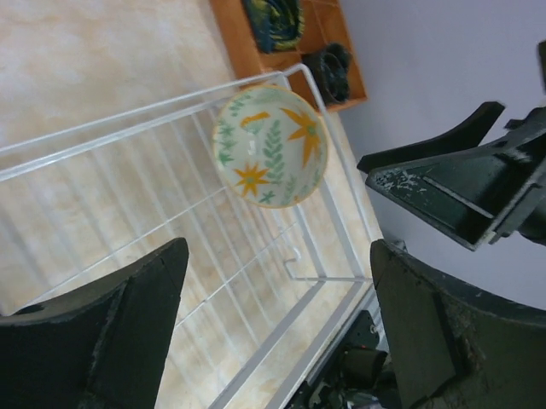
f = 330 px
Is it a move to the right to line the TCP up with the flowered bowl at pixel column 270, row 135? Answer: No.
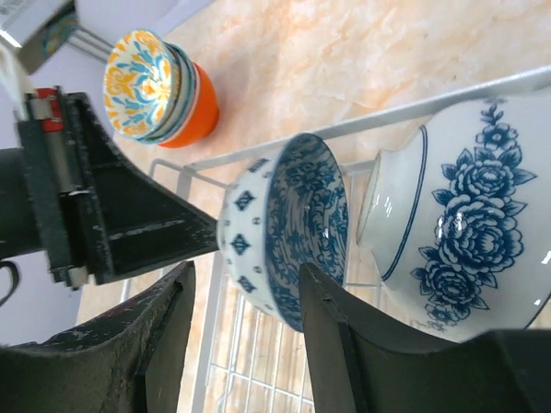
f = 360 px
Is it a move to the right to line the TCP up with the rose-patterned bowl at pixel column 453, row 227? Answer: Yes.
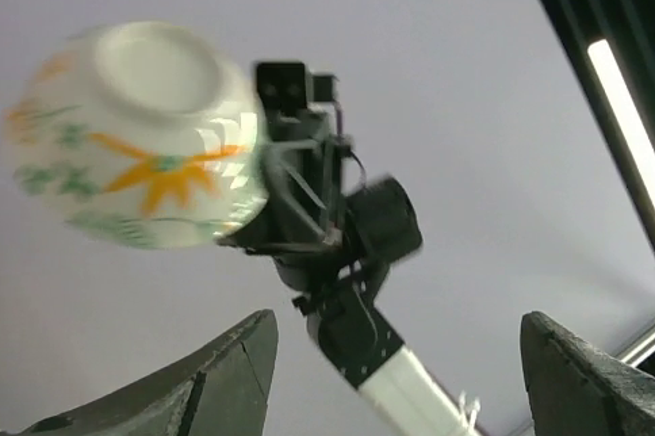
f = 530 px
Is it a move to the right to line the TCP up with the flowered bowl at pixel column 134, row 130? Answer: No.
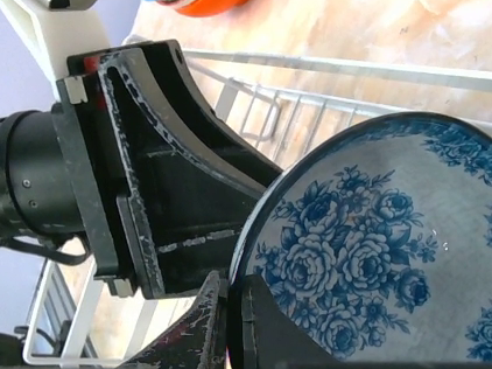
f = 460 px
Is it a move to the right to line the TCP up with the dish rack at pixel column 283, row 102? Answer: Yes.
